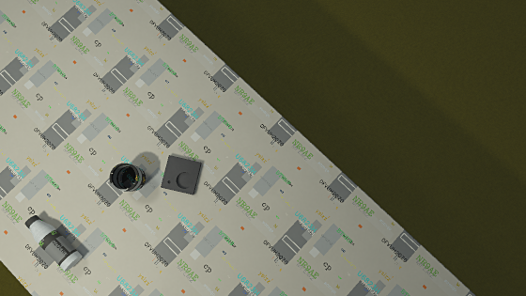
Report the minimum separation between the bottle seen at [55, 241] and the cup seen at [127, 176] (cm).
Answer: 16.7
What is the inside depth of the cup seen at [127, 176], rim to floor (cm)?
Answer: 6.6
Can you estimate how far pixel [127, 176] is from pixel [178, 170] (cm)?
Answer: 12.6
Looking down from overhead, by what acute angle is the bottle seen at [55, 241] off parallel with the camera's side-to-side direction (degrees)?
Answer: 42
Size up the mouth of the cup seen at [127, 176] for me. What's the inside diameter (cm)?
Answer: 5.4
